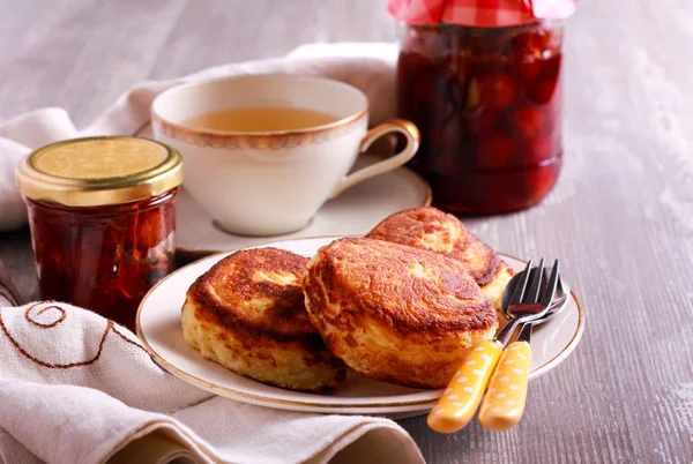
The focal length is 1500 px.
I'd like the distance from the camera to the fork at (x=490, y=353). [inches] Roughly is fine. Just the number.
Answer: 23
Range to pixel (x=236, y=95) (inches)? Roughly is fine. Just the number.
Answer: 33
How far back from the lens is the white teacup at (x=272, y=158) (inches)? Roughly is fine. Just the number.
Answer: 30
What's the range from the camera to the white plate at (x=344, y=396) (inches)? Roughly is fine. Just the number.
Answer: 24
